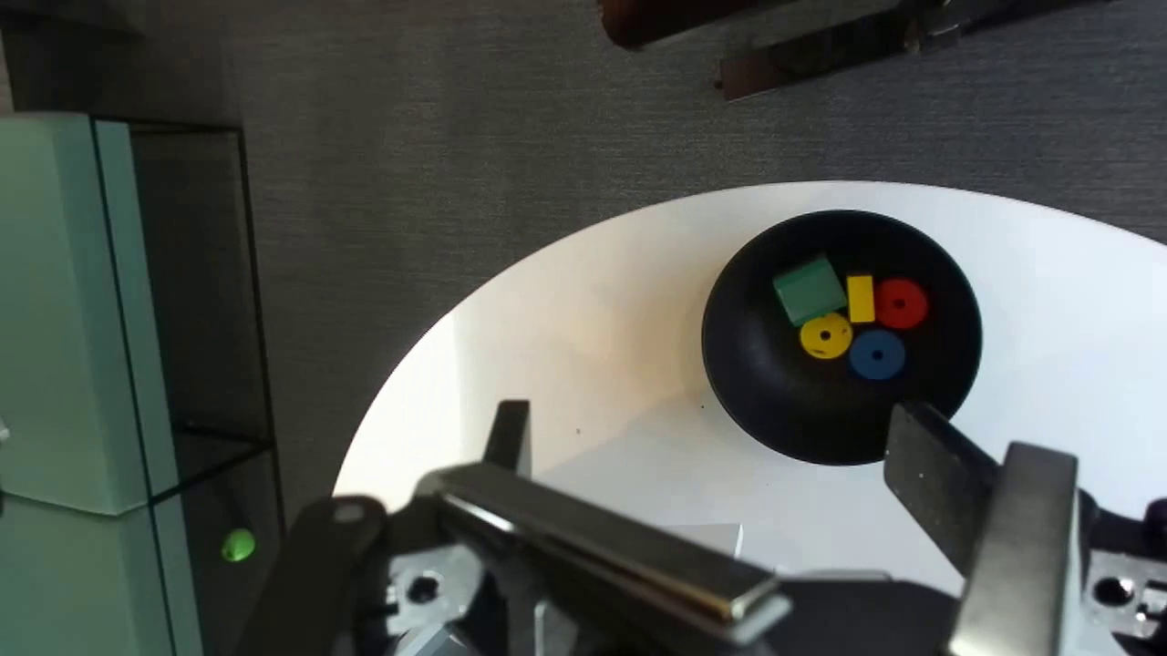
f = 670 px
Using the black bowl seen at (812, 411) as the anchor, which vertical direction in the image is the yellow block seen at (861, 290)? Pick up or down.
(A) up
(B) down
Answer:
A
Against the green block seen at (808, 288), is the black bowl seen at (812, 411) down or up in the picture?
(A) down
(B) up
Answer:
A
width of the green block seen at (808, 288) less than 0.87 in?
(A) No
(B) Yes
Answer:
A
